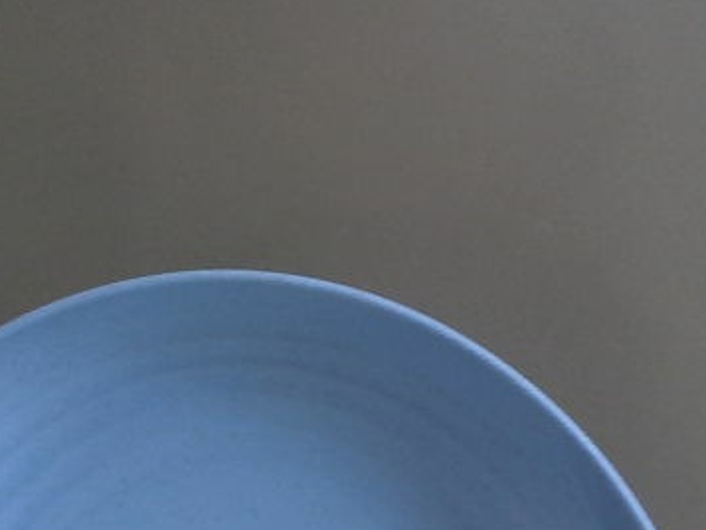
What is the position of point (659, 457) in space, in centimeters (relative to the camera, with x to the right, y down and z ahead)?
(7.9, 5.0, 23.4)

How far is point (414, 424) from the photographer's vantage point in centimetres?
23.1

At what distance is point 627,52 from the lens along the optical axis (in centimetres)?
24.9

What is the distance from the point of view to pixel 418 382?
0.737 ft

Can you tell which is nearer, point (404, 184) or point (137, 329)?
point (137, 329)

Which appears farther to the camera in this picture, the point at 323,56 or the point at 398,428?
the point at 323,56

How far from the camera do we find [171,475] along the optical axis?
0.801 ft

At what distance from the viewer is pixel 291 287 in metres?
0.220

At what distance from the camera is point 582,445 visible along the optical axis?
20.7 centimetres

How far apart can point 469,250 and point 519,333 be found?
26mm

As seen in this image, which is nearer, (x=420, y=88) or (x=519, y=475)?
(x=519, y=475)

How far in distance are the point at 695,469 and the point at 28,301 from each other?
0.608ft

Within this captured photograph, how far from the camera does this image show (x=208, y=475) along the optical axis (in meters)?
0.243

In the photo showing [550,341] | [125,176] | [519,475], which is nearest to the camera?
[519,475]

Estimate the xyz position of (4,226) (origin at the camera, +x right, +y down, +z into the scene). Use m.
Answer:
(-0.098, -0.011, 0.264)

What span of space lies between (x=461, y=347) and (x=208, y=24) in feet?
0.402

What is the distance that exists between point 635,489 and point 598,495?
0.031 meters

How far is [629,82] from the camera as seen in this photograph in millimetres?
248

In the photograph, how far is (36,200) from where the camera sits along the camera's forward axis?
26.4cm

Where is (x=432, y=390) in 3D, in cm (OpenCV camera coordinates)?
(1.9, 3.1, 22.4)

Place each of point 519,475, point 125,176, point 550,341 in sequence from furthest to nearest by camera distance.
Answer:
point 125,176, point 550,341, point 519,475

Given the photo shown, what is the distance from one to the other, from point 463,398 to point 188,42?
0.129 metres

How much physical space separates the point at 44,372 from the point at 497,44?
0.149 metres
